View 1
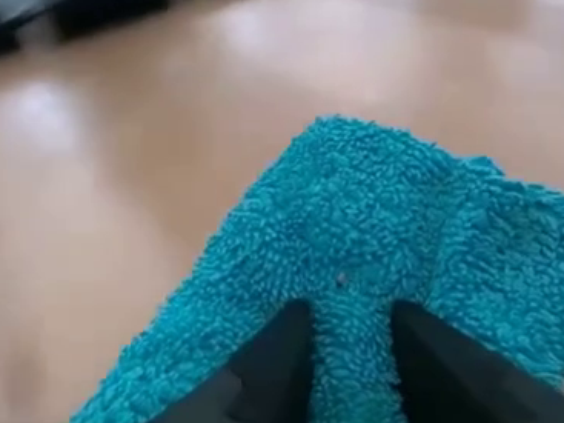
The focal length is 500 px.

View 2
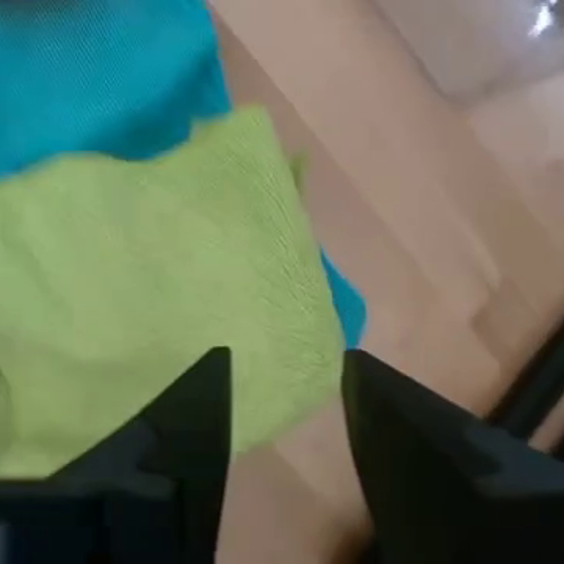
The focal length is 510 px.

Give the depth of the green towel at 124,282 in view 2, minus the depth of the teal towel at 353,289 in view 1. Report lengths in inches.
3.6

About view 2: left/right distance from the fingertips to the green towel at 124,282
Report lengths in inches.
left by 2.4

